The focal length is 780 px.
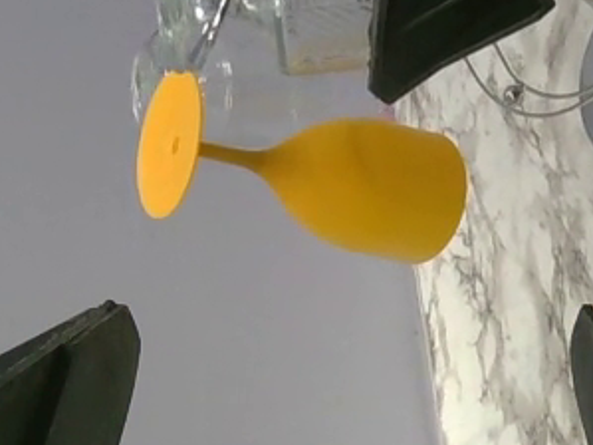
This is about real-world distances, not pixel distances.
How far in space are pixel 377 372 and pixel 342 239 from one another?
1.251 ft

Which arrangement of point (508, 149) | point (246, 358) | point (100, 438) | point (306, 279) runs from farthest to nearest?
1. point (306, 279)
2. point (246, 358)
3. point (508, 149)
4. point (100, 438)

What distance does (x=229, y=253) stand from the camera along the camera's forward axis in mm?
797

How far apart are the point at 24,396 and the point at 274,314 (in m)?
0.677

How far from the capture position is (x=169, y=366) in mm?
726

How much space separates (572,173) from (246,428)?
0.370m

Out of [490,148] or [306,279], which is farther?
[306,279]

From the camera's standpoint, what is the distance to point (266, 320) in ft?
2.556

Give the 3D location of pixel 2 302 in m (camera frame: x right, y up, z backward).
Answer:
(-0.252, -0.070, -0.704)

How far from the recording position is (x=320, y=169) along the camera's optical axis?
1.391ft

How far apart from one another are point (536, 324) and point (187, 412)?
1.049 feet

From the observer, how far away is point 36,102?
79.8 centimetres

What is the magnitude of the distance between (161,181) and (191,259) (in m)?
0.380

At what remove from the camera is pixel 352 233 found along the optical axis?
0.441 meters

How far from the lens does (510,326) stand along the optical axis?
0.672 m

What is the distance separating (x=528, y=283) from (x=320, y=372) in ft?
0.764

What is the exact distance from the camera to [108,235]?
0.762m

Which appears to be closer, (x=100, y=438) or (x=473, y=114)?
(x=100, y=438)

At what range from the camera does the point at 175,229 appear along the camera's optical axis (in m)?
0.788

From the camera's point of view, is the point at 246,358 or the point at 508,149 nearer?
the point at 508,149

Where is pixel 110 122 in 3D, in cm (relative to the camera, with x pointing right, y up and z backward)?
(-18.7, 10.1, -81.6)

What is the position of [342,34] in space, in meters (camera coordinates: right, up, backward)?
(0.018, 0.072, -0.301)

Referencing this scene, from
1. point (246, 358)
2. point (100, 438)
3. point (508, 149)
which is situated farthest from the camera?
point (246, 358)
